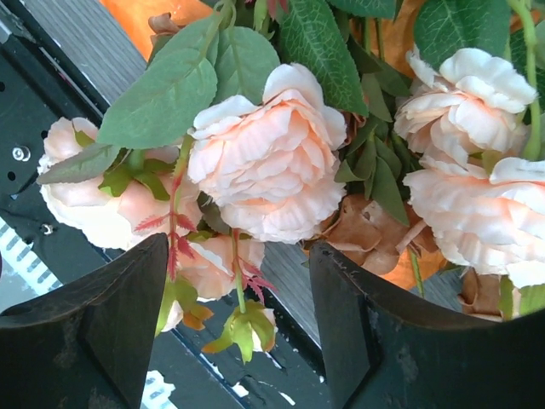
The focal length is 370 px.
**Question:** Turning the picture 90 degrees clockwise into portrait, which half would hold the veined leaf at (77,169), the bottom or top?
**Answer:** top

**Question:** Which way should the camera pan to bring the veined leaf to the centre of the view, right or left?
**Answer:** left

